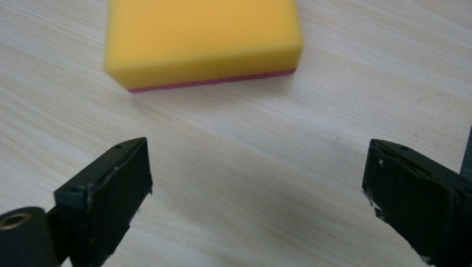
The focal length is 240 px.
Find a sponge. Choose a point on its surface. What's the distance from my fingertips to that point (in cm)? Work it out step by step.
Where the fingertips would meet: pixel (254, 147), depth ≈ 11.2 cm
Sponge: pixel (203, 38), depth ≈ 12.8 cm
Ahead = object depth - fingertip depth = 12.8 - 11.2 = 1.6 cm
Right of the fingertips ≈ -2.6 cm
Down from the fingertips ≈ -5.7 cm
Distance = sqrt(ahead^2 + right^2 + down^2) = sqrt(1.6^2 + (-2.6)^2 + (-5.7)^2) = 6.5 cm
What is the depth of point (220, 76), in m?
0.147
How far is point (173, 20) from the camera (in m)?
0.132
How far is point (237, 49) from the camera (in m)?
0.126
